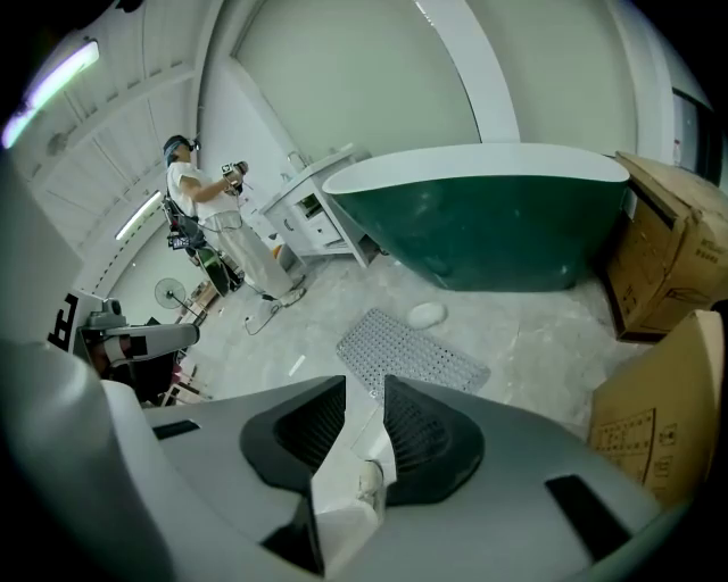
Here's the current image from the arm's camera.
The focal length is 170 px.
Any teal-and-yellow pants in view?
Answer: no
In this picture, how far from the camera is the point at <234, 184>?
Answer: 36.7 in
